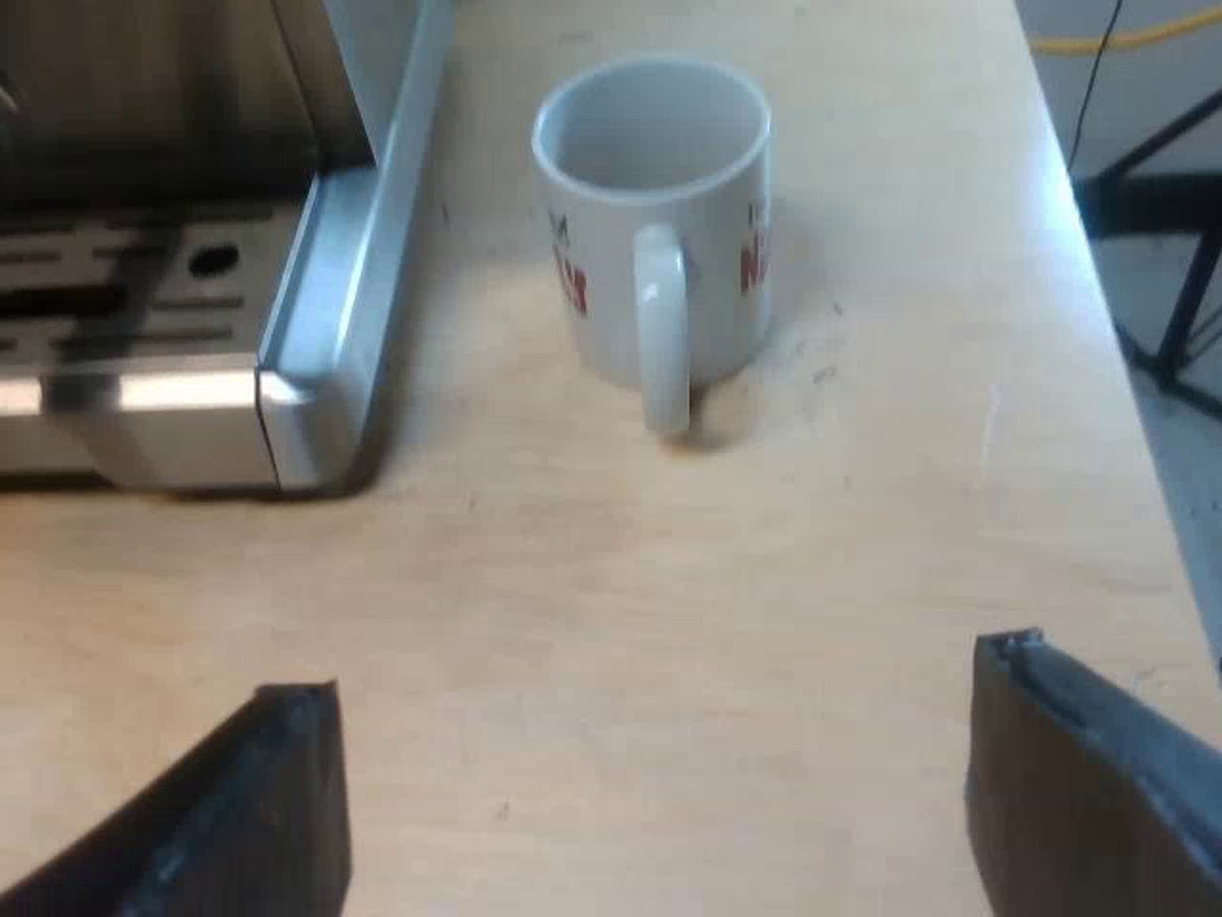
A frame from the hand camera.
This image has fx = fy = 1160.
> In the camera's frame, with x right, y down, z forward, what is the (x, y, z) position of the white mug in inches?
(0.4, -5.0, 17.5)
